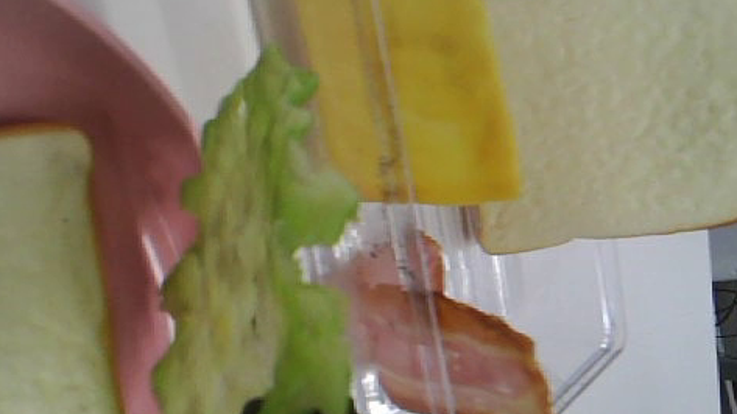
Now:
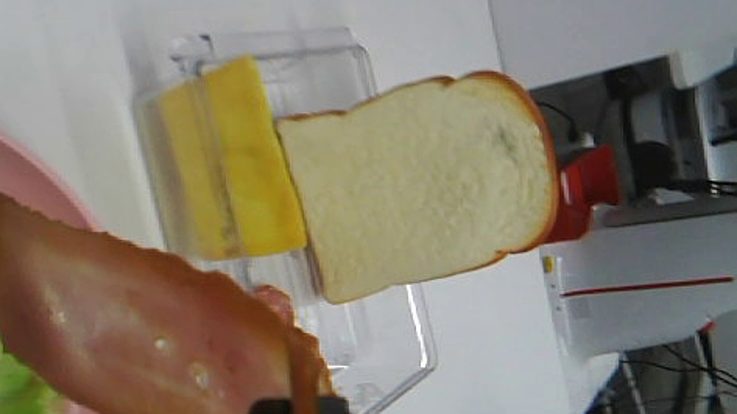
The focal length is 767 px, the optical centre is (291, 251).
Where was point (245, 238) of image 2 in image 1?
[416, 178]
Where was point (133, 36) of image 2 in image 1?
out of view
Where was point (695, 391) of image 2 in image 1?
out of view
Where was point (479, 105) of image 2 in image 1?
out of view
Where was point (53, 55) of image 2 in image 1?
out of view
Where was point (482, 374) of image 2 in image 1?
[634, 336]
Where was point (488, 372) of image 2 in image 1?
[641, 334]
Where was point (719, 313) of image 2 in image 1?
out of view
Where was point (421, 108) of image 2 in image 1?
out of view
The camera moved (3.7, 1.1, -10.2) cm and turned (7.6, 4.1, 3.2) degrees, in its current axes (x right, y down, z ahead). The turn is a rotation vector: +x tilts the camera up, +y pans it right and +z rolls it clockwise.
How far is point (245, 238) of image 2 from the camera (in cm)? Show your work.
Match in image 1: (416, 178)
Lens distortion: small
With the camera's turn undone = (416, 178) rotated by (-7.6, -4.1, -3.2) degrees = (358, 275)
Shift in x = 358 − 245 = 113 px
Pixels from centre = 358 − 291 = 67 px
Depth = (focal length × move right − pixels from centre × move ahead) ÷ shift = (767 × 3.7 − 67 × (-10.2)) ÷ 113 = (2837.9 − (-683.4)) ÷ 113 = 3521.3 ÷ 113 = 31.2 cm
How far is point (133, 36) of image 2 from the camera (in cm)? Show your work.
Match in image 1: out of view, so can't triangulate
Estimated depth ≈ 35.9 cm
